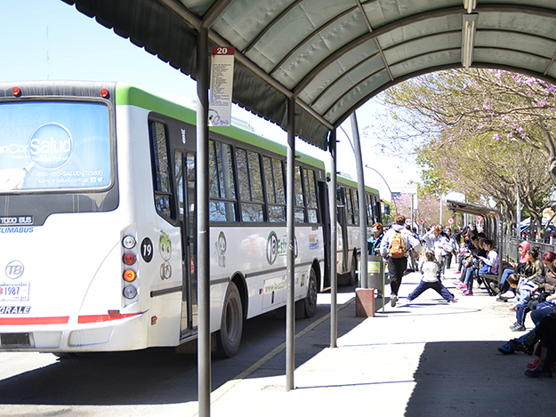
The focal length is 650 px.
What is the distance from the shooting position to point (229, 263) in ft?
27.9

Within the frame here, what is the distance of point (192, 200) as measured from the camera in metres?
7.79

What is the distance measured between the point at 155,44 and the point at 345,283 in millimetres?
16352

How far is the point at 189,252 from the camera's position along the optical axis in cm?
755

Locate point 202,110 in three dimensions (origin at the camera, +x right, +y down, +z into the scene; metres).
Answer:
(-0.53, -0.69, 4.60)

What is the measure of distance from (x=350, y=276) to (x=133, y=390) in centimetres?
1353

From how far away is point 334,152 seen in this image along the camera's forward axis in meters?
8.89

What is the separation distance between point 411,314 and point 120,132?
8.18m

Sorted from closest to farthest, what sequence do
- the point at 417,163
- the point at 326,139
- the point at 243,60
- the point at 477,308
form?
the point at 243,60, the point at 326,139, the point at 477,308, the point at 417,163

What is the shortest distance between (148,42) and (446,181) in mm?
42428

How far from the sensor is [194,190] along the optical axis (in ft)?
25.7

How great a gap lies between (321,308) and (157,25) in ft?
35.4

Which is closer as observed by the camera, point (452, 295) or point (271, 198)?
point (271, 198)

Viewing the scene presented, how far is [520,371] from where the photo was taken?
7629 millimetres

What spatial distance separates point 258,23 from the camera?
224 inches

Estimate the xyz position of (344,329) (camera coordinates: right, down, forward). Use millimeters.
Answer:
(1121, 2033, 10933)

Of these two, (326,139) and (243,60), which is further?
(326,139)

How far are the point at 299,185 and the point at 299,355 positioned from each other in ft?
16.1

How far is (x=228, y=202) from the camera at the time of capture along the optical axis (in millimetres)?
8826

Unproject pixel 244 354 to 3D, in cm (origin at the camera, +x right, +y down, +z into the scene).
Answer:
(-48, 206, 919)

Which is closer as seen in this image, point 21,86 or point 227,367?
point 21,86

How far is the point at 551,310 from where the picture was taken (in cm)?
806

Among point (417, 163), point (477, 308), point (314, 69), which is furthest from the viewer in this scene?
point (417, 163)
